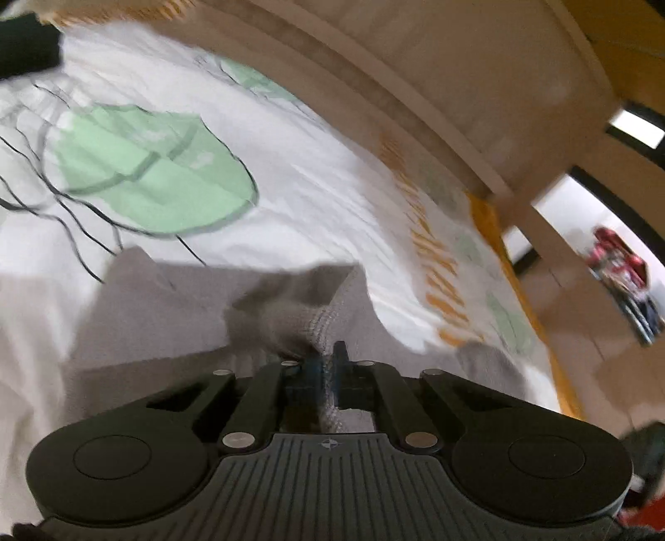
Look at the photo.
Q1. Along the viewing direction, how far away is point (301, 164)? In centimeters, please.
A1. 42 centimeters.

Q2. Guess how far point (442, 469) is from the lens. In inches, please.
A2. 2 inches.

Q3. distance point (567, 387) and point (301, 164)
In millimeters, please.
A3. 754 millimeters.

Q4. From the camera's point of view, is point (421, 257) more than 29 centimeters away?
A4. Yep.

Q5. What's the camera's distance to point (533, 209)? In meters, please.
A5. 0.96 meters.

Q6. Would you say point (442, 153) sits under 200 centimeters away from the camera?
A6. Yep.

